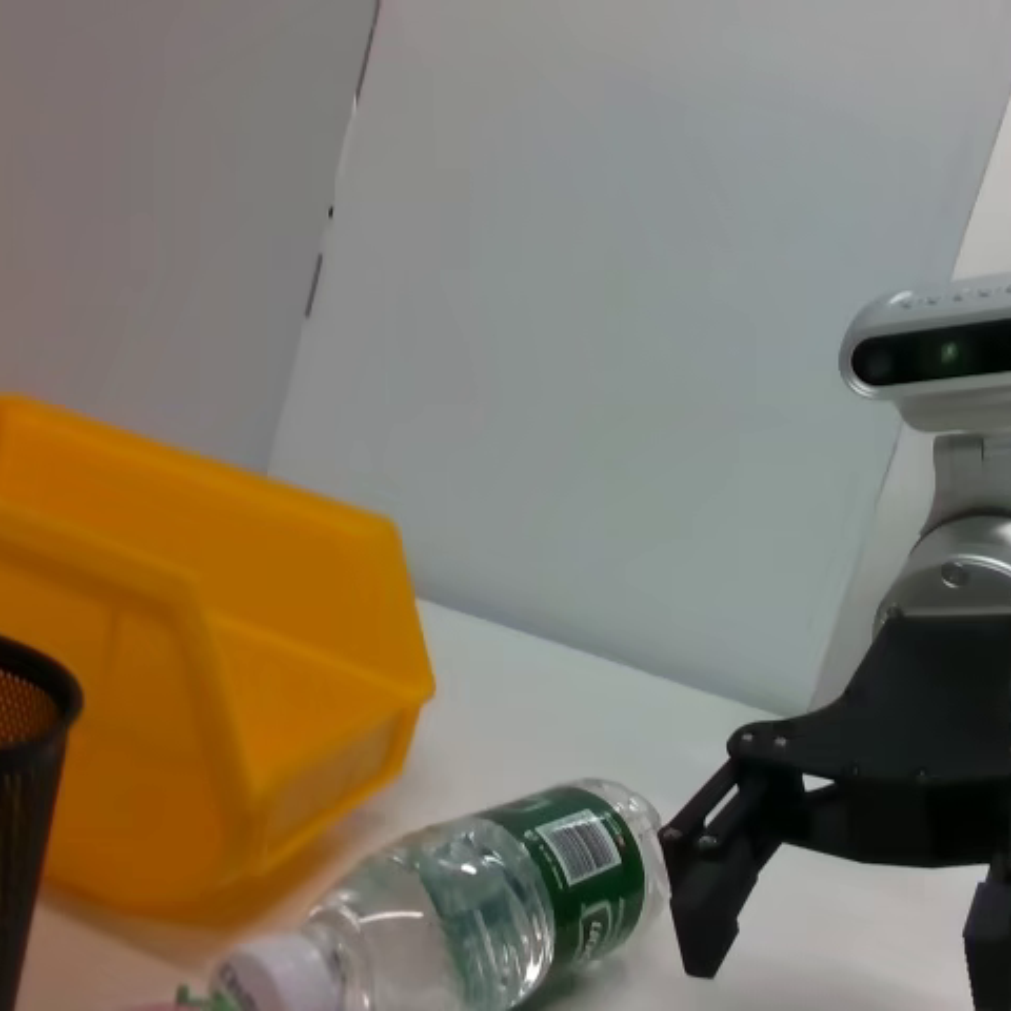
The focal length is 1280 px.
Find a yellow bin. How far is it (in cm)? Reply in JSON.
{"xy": [165, 698], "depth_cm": 39.0}
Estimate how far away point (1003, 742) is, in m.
0.367
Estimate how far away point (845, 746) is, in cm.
38.3
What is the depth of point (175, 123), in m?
0.664
